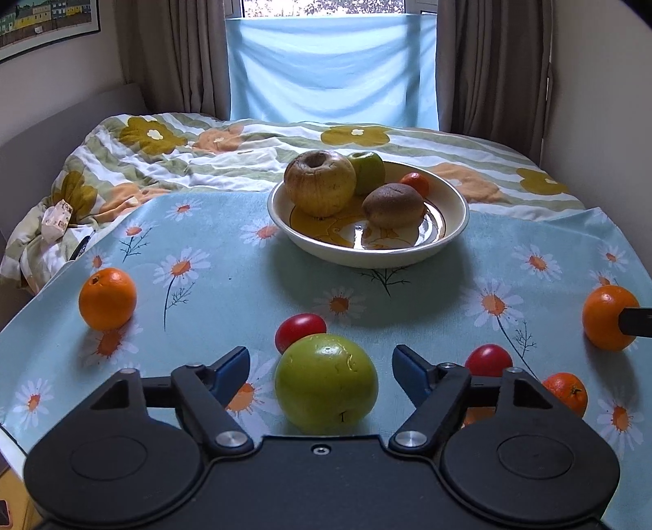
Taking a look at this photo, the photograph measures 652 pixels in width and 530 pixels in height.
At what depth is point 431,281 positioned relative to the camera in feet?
0.81

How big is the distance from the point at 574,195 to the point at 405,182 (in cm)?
111.0

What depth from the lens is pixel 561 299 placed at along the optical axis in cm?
21.9

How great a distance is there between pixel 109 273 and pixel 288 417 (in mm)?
194

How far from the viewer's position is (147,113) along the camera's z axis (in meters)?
1.35

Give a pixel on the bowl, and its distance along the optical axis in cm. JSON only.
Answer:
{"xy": [457, 232], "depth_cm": 23.5}

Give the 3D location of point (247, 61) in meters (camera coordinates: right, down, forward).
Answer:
(-0.402, -1.205, 1.299)

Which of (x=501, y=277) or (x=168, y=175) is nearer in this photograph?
(x=501, y=277)

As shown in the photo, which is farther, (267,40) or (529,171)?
(267,40)

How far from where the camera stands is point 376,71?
1254 millimetres

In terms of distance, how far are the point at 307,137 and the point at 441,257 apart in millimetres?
969

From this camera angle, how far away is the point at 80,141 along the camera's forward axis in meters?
0.92

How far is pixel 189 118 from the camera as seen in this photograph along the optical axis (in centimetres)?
129.7

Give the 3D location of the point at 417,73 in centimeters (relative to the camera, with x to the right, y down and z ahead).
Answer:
(49.3, -106.6, 122.1)

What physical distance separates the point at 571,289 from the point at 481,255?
10.7 centimetres

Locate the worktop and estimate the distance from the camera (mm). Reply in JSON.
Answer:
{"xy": [228, 285], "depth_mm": 256}

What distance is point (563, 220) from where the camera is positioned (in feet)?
1.10

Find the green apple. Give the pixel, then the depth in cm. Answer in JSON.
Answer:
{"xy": [326, 383], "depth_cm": 12.8}

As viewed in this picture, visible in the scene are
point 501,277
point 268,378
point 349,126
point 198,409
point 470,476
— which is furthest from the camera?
point 349,126

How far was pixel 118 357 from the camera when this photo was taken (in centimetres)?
20.1
